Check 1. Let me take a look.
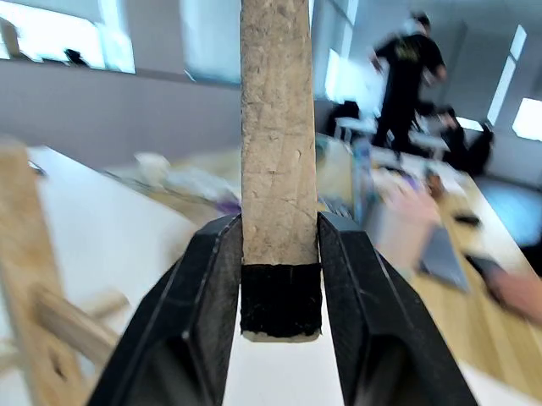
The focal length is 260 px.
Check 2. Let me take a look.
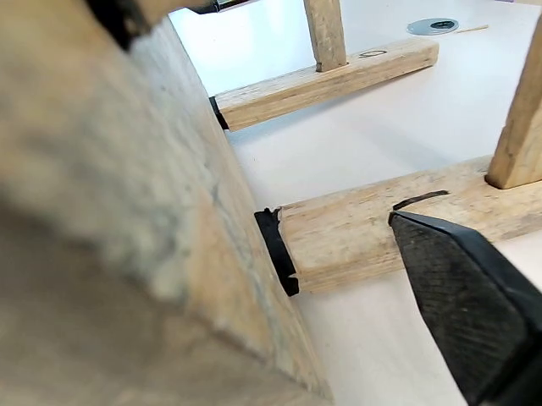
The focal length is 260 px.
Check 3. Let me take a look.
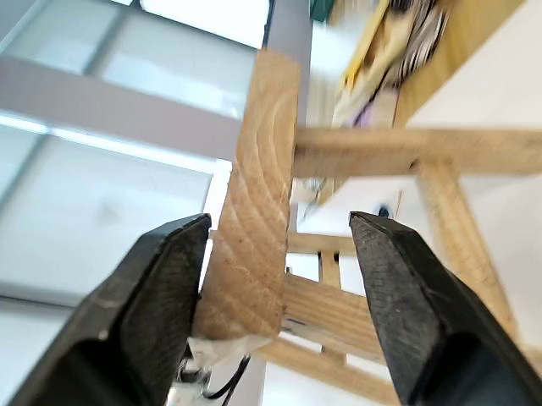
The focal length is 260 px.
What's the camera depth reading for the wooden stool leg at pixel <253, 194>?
Approximately 9.8 cm.

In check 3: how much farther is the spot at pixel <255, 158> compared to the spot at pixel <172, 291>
The spot at pixel <255, 158> is farther by 3.8 cm.

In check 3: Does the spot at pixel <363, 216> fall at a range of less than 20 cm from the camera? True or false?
True.

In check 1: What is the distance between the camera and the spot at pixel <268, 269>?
The depth is 9.5 cm.

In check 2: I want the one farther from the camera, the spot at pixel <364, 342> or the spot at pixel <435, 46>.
Probably the spot at pixel <435, 46>.

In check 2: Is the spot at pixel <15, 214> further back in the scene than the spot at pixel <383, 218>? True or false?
False.

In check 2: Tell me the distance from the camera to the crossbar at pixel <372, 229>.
10.4 cm, roughly.

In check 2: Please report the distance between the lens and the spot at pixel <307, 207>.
11.6 cm.

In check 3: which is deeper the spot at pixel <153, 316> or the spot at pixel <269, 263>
The spot at pixel <269, 263> sits farther back.

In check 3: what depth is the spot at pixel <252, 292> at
8.0 cm from the camera.

